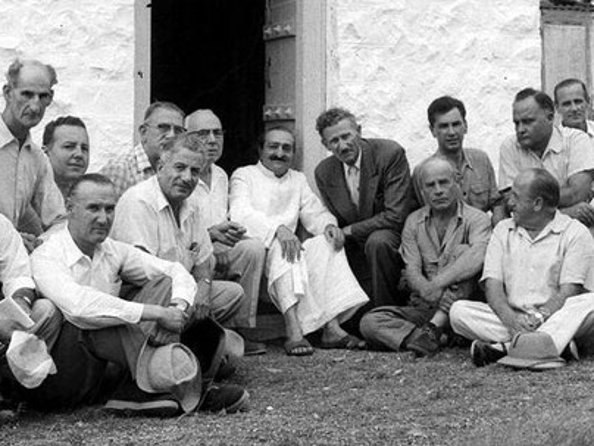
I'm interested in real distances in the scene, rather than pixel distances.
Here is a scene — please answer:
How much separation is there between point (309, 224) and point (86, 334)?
2.09m

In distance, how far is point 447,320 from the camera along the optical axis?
269 inches

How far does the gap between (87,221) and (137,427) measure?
83cm

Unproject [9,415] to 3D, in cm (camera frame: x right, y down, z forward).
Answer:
(-107, 72, 541)

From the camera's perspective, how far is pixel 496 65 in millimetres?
8158

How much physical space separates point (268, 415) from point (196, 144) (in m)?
1.31

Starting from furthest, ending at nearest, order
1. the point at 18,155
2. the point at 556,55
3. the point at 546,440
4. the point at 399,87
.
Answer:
1. the point at 556,55
2. the point at 399,87
3. the point at 18,155
4. the point at 546,440

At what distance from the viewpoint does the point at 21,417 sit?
5474 millimetres

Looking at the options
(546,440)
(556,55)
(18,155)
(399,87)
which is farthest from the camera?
(556,55)

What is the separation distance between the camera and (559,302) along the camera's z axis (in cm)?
649

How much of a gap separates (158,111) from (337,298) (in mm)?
1257

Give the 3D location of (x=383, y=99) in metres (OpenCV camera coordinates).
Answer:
(0.47, -0.68, 7.91)

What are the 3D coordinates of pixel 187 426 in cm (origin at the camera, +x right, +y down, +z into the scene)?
(-39, 73, 521)

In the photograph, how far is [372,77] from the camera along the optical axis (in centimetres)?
788

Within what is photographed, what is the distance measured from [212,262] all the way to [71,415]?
44.0 inches

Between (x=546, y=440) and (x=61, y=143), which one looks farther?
(x=61, y=143)

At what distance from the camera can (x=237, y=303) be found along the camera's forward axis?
635 cm

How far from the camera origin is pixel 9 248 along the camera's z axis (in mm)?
5571

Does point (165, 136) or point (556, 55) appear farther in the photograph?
point (556, 55)

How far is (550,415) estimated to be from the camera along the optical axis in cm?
513

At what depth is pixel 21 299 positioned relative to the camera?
5.40 meters

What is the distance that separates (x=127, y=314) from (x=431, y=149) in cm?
315
